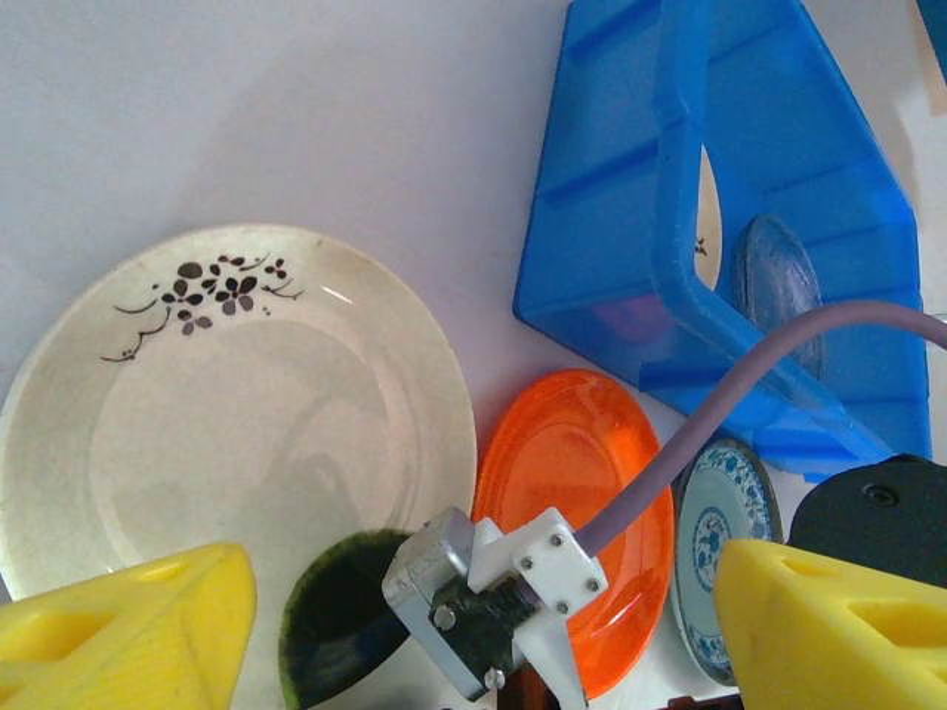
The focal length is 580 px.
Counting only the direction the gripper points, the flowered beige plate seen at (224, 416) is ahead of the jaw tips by 86 mm.
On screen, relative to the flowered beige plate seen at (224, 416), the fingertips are lower.
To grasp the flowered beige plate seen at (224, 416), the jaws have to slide left.
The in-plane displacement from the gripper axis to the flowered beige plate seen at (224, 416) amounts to 81 mm left and 25 mm down.
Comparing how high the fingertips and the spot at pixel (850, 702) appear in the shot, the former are higher.
